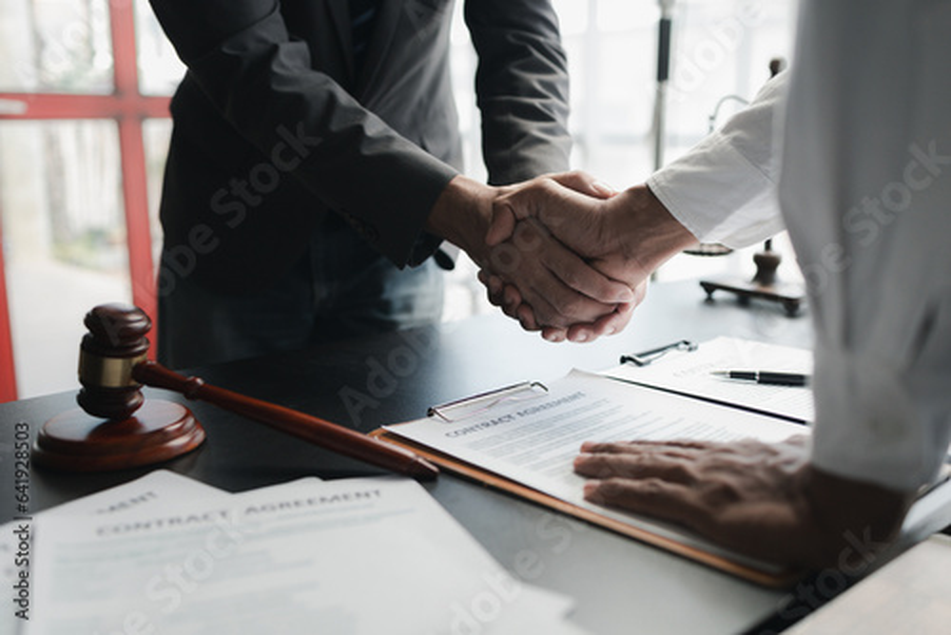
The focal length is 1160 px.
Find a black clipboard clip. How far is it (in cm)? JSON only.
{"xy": [485, 402], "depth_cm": 97.1}
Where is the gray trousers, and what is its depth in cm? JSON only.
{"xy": [299, 305], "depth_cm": 140.7}
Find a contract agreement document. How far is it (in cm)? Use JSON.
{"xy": [575, 421], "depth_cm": 92.5}
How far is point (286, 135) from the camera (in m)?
1.191
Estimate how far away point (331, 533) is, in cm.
73.4
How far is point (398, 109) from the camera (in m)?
1.416
